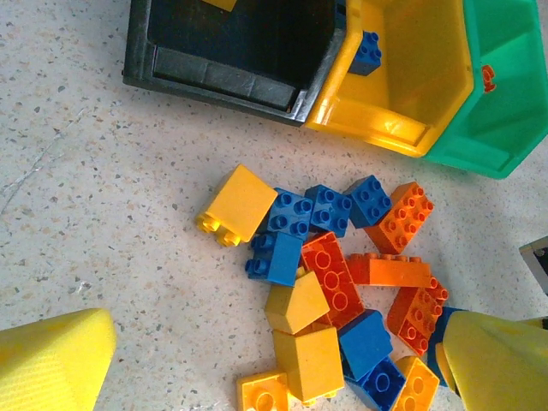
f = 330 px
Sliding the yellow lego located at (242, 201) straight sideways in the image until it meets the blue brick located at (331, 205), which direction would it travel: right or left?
right
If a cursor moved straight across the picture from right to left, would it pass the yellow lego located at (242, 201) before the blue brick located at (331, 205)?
no
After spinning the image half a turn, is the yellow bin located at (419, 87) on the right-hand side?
no
